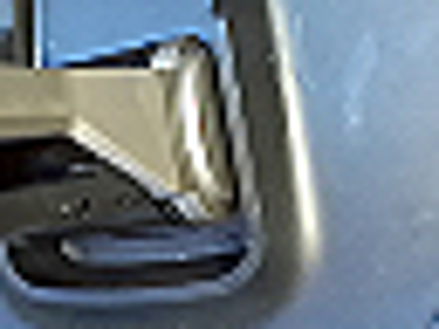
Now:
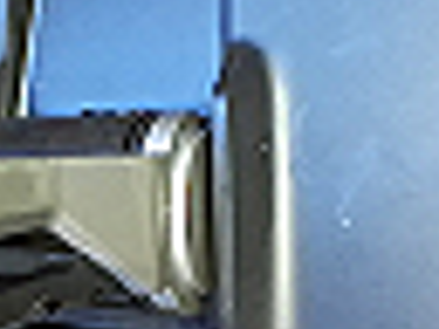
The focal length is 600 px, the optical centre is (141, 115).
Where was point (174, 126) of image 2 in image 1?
[176, 50]
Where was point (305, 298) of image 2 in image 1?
[325, 193]
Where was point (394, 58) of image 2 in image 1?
out of view
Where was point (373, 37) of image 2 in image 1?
out of view
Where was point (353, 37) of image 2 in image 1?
out of view
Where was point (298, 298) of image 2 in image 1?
[319, 194]
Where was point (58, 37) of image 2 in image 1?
out of view
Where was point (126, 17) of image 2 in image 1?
out of view
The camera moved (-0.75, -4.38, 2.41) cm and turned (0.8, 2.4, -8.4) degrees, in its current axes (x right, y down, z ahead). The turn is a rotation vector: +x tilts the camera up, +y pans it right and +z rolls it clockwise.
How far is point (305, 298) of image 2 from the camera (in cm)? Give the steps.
In image 1: (325, 193)
Lens distortion: small
Without the rotation = (325, 193) rotated by (-0.8, -2.4, 8.4) degrees = (285, 225)
Disparity in y = 225 - 298 = -73 px
Pixels from centre = 225 - 115 = 110 px
Depth = (focal length * move down - pixels from centre * move ahead) / disparity = (600 * (-4.38) - 110 * 2.41) / (-73) = (-2628 - 265.1) / (-73) = -2893.1 / (-73) = 39.6 cm
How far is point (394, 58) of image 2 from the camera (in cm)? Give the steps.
In image 1: out of view, so can't triangulate
Depth: about 39.8 cm
